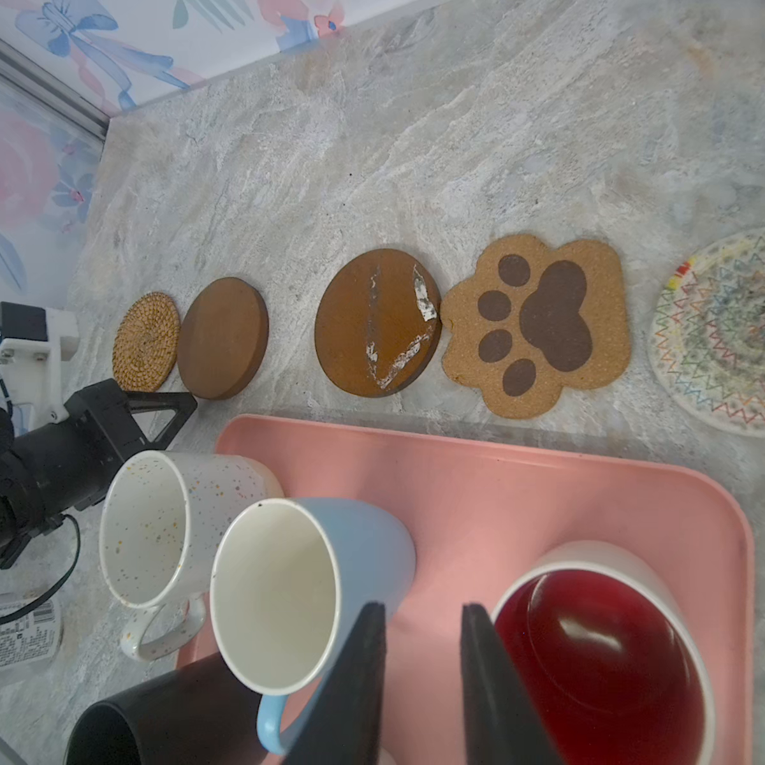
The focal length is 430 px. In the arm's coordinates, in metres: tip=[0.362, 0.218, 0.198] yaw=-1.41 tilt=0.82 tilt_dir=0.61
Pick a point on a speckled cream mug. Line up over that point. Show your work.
Speckled cream mug: pixel (193, 514)
Where the gripper would land: (529, 568)
Gap right in the picture ≈ -0.198 m
Gap up in the picture ≈ 0.017 m
Picture right, in the arm's axes = (cos(yaw), sin(yaw)) = (cos(-1.41), sin(-1.41)) = (0.160, -0.987)
Picture up, in the arm's axes = (-sin(yaw), cos(yaw)) = (0.987, 0.160)
Move = gap right × picture right + gap up × picture up = -0.198 × (0.160, -0.987) + 0.017 × (0.987, 0.160) = (-0.015, 0.198) m
Target = tip + move = (0.362, 0.218) + (-0.015, 0.198) = (0.347, 0.416) m
Distance to move = √((-0.015)² + 0.198²) = 0.199 m
Already lined up (within 0.02 m)? 0.199 ≥ 0.02, so no
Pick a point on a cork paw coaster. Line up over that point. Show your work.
Cork paw coaster: pixel (537, 320)
Where the gripper would land: (529, 568)
Gap right in the picture ≈ -0.004 m
Gap up in the picture ≈ 0.135 m
Picture right, in the arm's axes = (cos(yaw), sin(yaw)) = (cos(-1.41), sin(-1.41)) = (0.160, -0.987)
Picture up, in the arm's axes = (-sin(yaw), cos(yaw)) = (0.987, 0.160)
Move = gap right × picture right + gap up × picture up = -0.004 × (0.160, -0.987) + 0.135 × (0.987, 0.160) = (0.133, 0.026) m
Target = tip + move = (0.362, 0.218) + (0.133, 0.026) = (0.495, 0.244) m
Distance to move = √(0.133² + 0.026²) = 0.136 m
Already lined up (within 0.02 m)? 0.136 ≥ 0.02, so no
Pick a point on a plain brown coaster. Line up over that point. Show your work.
Plain brown coaster: pixel (375, 320)
Where the gripper would land: (529, 568)
Gap right in the picture ≈ -0.128 m
Gap up in the picture ≈ 0.153 m
Picture right, in the arm's axes = (cos(yaw), sin(yaw)) = (cos(-1.41), sin(-1.41)) = (0.160, -0.987)
Picture up, in the arm's axes = (-sin(yaw), cos(yaw)) = (0.987, 0.160)
Move = gap right × picture right + gap up × picture up = -0.128 × (0.160, -0.987) + 0.153 × (0.987, 0.160) = (0.131, 0.151) m
Target = tip + move = (0.362, 0.218) + (0.131, 0.151) = (0.493, 0.369) m
Distance to move = √(0.131² + 0.151²) = 0.200 m
Already lined up (within 0.02 m)? 0.200 ≥ 0.02, so no
